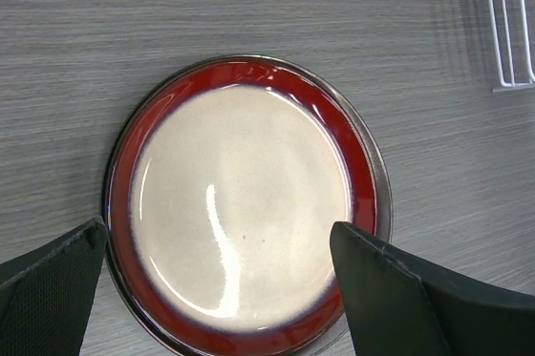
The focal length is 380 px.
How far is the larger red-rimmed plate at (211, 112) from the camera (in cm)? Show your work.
True size ≈ 21.0 cm
Opposite edges: (175, 350), (309, 73)
Apparent size = √((309 − 175)² + (350 − 73)²) = 308 px
Distance from the camera = focal length × true size / apparent size = 380 × 21.0 / 308 = 25.9 cm
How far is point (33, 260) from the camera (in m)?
0.10
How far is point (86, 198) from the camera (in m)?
0.25
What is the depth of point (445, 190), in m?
0.36
